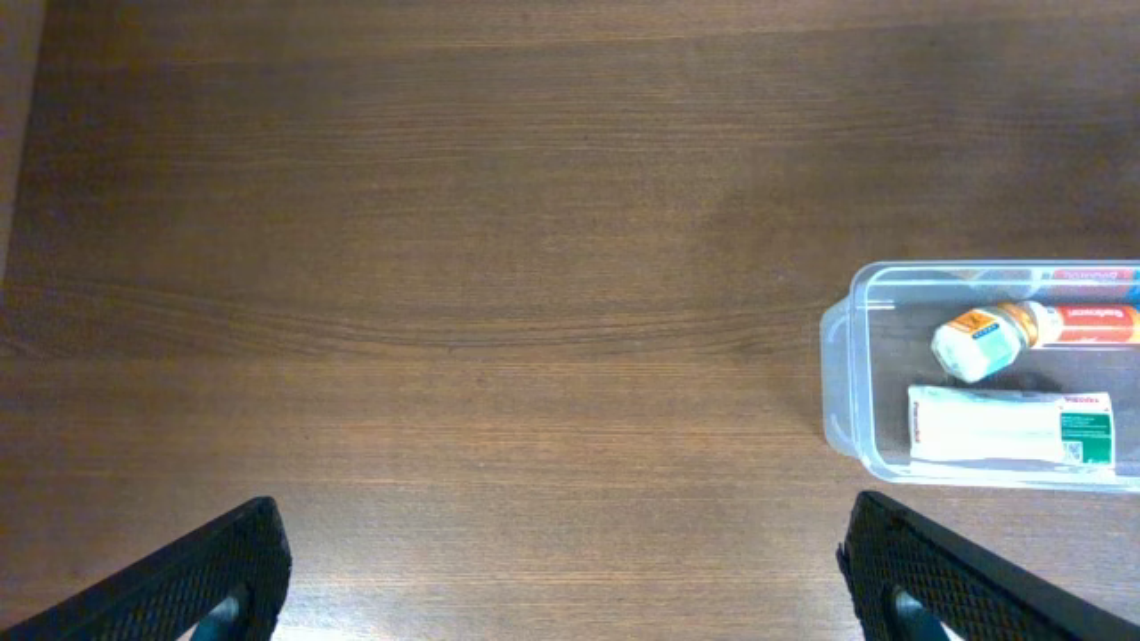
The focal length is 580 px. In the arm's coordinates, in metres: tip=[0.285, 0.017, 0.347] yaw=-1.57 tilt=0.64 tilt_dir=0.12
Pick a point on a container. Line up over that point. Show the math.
Container: at (861, 385)
Spot straight below the gripper: (613, 449)
Offset right in the picture ≈ 0.152 m
Offset up in the picture ≈ 0.042 m
Picture right, in the arm's axes = (cos(yaw), sin(yaw)) = (cos(-1.57), sin(-1.57)) = (0.001, -1.000)
Picture up, in the arm's axes = (-sin(yaw), cos(yaw)) = (1.000, 0.001)
Move = offset right · picture right + offset up · picture up = 0.152 · (0.001, -1.000) + 0.042 · (1.000, 0.001) = (0.042, -0.152) m
Goal = tip + move = (0.285, 0.017) + (0.042, -0.152) = (0.327, -0.135) m
Length of the move = √(0.042² + (-0.152)²) = 0.158 m
Lined up to begin with (within 0.02 m)? 0.158 ≥ 0.02, so no
